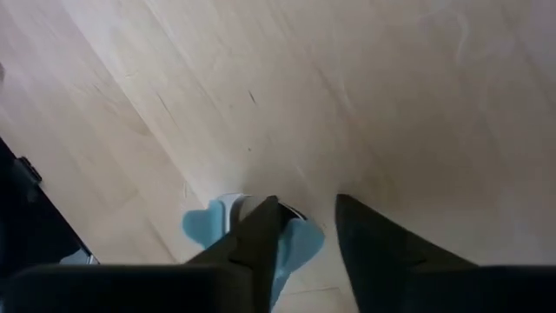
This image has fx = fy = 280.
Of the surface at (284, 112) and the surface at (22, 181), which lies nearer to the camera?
the surface at (284, 112)

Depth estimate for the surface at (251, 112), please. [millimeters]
112 mm

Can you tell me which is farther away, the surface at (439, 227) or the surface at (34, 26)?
the surface at (34, 26)

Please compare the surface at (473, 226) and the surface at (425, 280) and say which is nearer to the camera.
the surface at (425, 280)

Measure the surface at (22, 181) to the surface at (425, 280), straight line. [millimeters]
323 mm

